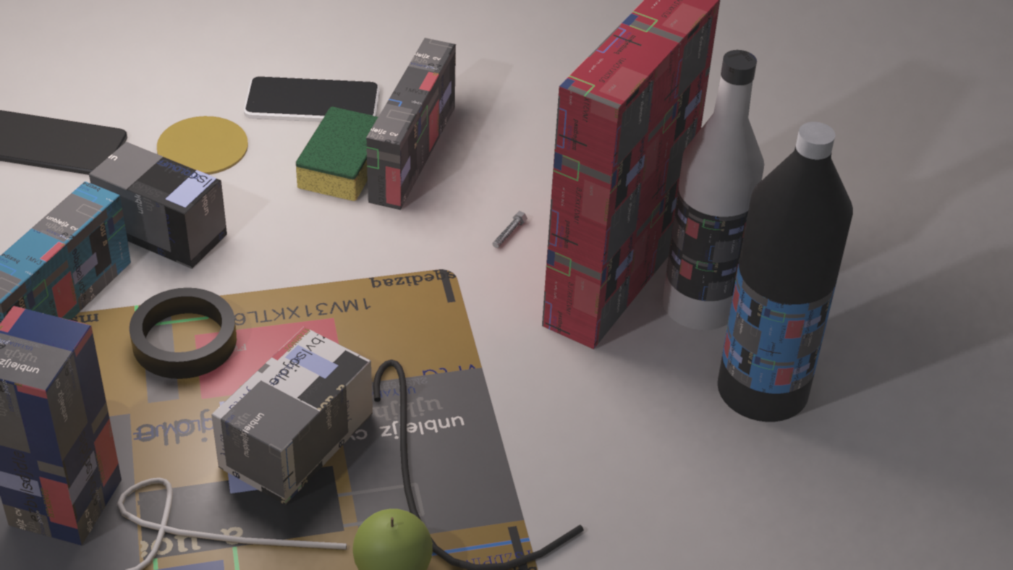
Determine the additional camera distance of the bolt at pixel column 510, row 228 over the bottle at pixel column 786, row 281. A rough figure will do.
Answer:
0.3 m
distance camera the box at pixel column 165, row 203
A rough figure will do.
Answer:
1.6 m
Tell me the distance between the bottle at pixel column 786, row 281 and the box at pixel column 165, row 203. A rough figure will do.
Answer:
0.6 m
